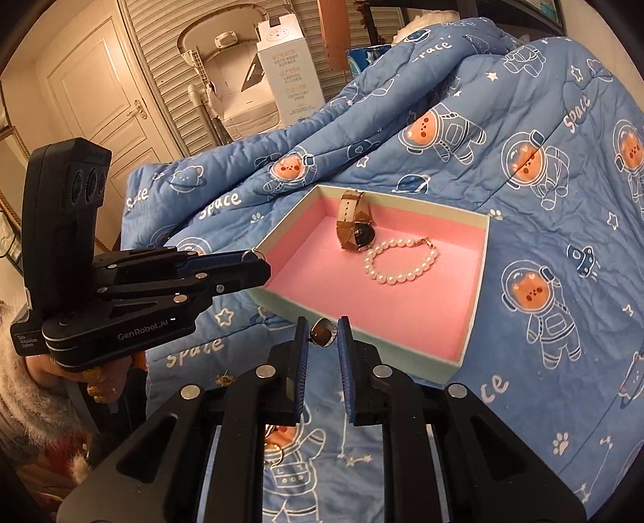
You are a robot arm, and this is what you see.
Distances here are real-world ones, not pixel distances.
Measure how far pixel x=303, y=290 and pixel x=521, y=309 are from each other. 9 inches
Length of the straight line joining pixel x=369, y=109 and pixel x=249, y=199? 8 inches
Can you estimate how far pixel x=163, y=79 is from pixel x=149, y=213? 50 inches
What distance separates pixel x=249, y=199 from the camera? 13 inches
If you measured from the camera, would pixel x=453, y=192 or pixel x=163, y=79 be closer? Pixel x=453, y=192
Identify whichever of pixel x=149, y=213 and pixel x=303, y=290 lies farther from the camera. Pixel x=149, y=213
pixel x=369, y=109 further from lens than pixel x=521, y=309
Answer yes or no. Yes
